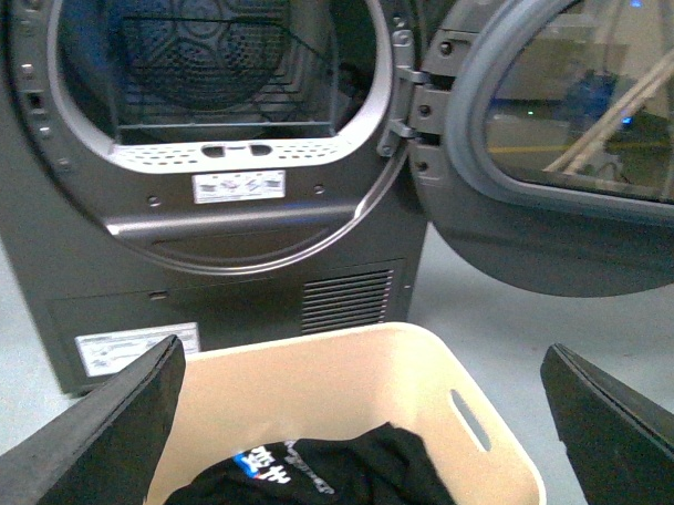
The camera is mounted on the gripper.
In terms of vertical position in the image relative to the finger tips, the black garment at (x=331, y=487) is further down.
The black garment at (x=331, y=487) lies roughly 41 cm from the fingertips.
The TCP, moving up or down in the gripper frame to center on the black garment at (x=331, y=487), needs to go 35 cm down.
